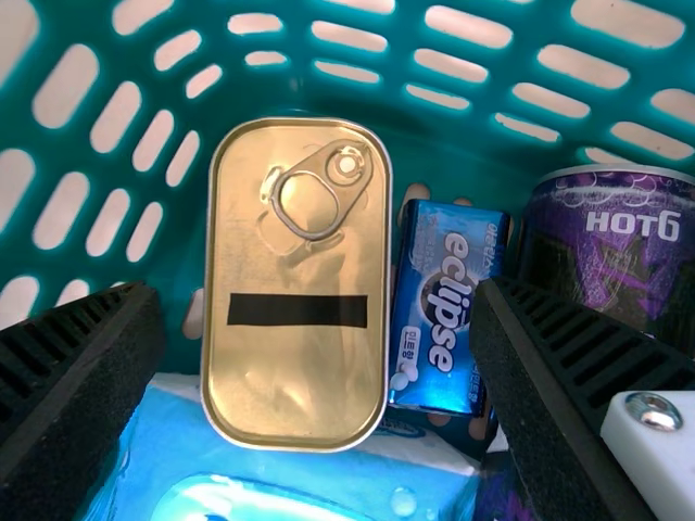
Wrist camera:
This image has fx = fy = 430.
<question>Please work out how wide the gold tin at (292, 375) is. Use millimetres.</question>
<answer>roughly 58mm</answer>
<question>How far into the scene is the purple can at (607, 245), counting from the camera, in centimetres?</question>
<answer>roughly 12.7cm</answer>
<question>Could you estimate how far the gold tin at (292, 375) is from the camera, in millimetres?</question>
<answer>roughly 129mm</answer>
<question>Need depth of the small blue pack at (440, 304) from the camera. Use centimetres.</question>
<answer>roughly 15.6cm</answer>
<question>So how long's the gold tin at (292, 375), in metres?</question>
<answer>roughly 0.102m</answer>
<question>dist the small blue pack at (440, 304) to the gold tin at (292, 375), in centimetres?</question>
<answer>roughly 6.0cm</answer>
